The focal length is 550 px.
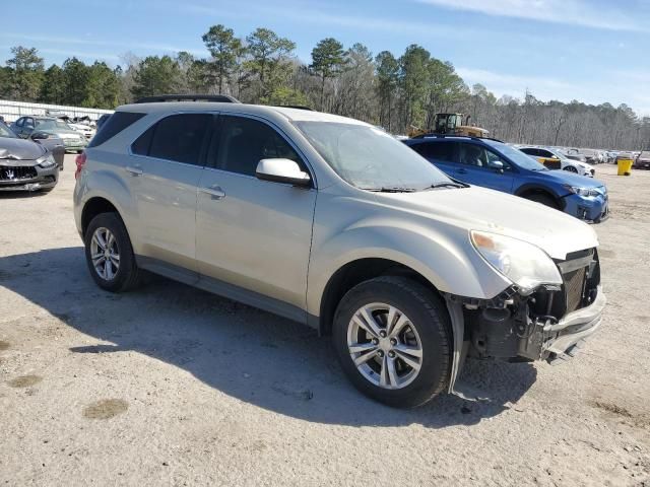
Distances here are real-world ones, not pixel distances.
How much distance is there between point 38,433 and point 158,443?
0.67 m

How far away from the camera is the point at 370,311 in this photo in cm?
351

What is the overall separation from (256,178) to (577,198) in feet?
27.1

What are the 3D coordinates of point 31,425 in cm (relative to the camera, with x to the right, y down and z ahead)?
(-163, 102, 304)

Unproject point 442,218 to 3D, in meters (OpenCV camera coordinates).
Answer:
(0.73, -0.15, 3.38)

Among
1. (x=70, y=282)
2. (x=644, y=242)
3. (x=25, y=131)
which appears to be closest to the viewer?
(x=70, y=282)

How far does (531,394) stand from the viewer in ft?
12.4

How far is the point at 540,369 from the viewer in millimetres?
4191

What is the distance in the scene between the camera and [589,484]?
2.78 metres

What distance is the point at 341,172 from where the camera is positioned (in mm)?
3887

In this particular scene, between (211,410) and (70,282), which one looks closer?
(211,410)

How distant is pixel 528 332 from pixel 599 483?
829mm

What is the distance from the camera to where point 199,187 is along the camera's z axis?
174 inches

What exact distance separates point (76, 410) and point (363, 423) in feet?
5.57

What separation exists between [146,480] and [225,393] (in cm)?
96

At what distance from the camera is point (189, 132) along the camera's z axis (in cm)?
478

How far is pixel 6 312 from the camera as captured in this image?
4727 millimetres

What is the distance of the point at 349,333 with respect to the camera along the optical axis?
3.60 metres

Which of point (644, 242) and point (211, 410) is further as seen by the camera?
point (644, 242)

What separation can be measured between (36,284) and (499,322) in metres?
4.60

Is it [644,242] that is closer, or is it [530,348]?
[530,348]

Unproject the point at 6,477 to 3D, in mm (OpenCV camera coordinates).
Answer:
(-1511, 1111, 2588)

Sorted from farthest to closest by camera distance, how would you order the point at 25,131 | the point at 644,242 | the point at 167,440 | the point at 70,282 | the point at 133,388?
the point at 25,131
the point at 644,242
the point at 70,282
the point at 133,388
the point at 167,440
